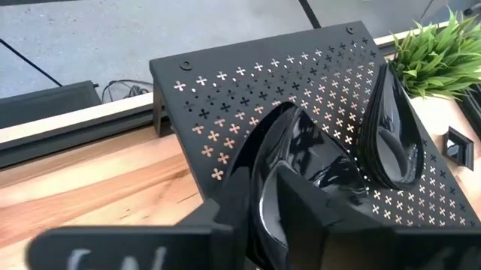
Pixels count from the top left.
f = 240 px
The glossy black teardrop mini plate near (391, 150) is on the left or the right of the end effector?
right
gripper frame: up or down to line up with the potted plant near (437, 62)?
up
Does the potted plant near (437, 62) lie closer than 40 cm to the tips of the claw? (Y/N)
Y
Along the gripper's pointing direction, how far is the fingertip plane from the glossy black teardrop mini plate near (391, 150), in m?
0.069
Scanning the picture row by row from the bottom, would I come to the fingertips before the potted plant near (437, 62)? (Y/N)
Y
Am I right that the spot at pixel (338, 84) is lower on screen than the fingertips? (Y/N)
N
